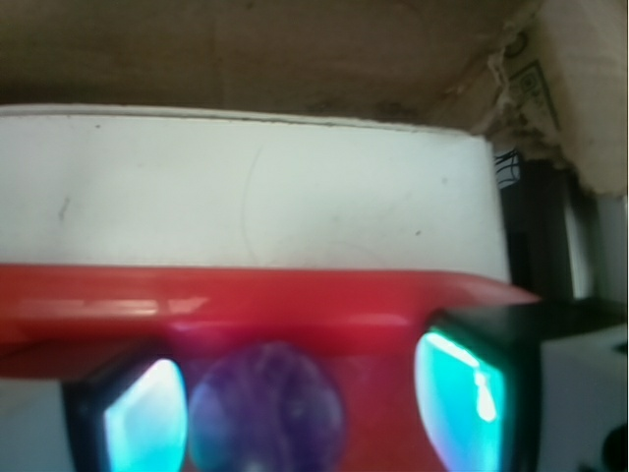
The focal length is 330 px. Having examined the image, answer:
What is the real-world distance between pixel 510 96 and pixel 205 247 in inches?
3.70

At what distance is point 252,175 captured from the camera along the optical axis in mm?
80

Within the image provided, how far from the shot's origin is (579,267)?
84 millimetres

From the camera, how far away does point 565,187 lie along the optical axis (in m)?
0.085

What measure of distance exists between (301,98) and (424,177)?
0.041 metres

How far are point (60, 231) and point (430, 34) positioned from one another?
9.6 centimetres

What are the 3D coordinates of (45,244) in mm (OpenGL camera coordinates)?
(-57, -1, -69)

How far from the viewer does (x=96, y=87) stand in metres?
0.082

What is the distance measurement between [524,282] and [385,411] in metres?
0.053

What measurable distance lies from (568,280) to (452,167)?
4.6cm

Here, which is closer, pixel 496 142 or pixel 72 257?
pixel 72 257

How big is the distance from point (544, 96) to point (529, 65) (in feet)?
0.035

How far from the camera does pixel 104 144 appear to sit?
7.6 centimetres

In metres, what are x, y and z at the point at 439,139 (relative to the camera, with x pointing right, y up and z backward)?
(0.040, 0.029, -0.091)

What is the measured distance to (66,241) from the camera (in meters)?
0.070

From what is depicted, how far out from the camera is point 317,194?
8.2cm

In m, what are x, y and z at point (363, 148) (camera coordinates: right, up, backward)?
(0.017, 0.024, -0.086)

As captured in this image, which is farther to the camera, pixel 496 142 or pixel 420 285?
pixel 496 142

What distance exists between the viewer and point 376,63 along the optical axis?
0.080 meters

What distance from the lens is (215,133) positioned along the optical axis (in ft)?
0.264
